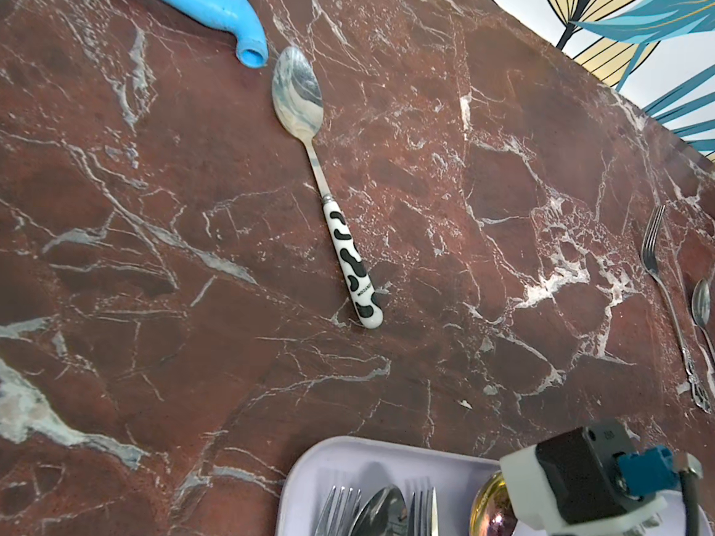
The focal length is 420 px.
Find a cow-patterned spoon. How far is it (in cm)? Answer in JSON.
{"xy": [297, 98], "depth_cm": 26.9}
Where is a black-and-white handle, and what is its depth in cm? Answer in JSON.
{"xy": [359, 283], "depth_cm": 25.9}
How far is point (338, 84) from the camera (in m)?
0.31
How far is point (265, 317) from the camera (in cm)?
24.1
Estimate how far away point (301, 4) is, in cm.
31.6
